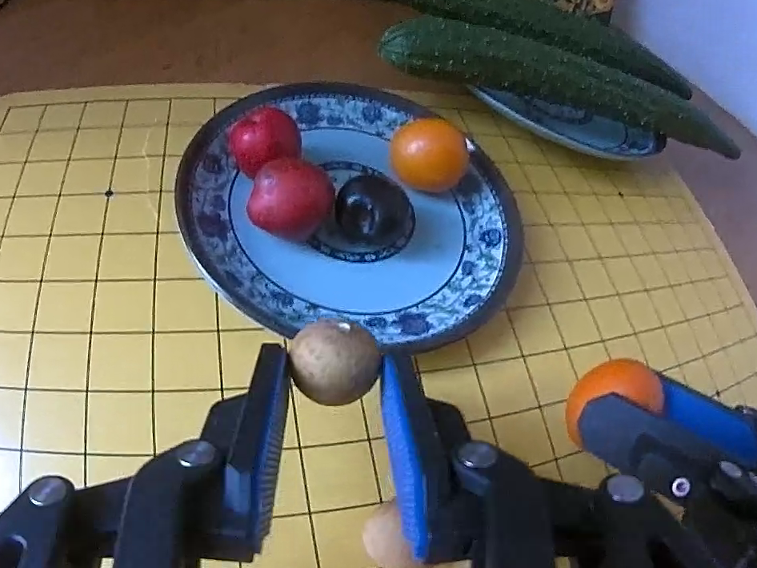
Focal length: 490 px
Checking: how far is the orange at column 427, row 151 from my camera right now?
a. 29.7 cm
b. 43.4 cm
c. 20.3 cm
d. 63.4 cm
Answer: c.
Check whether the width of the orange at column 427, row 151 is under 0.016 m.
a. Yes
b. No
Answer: b.
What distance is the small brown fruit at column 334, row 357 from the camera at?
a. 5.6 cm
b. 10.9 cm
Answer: b.
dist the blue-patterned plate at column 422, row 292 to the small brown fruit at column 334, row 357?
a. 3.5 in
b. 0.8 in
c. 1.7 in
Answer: a.
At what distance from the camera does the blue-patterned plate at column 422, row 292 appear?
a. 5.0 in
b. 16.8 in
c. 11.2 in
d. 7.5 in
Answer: d.
